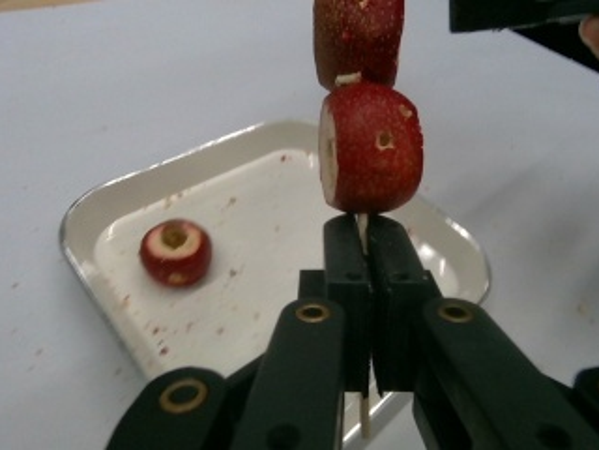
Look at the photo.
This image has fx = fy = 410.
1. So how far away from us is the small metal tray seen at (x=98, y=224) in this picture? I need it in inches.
7.4 in
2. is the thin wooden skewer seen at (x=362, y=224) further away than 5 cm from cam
yes
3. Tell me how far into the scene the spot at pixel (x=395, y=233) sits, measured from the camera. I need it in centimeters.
8.6 cm
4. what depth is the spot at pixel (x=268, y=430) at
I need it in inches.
1.9 in
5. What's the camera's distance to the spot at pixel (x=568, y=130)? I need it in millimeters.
311 mm
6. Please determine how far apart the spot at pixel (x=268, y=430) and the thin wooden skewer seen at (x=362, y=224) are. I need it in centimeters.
5.1 cm
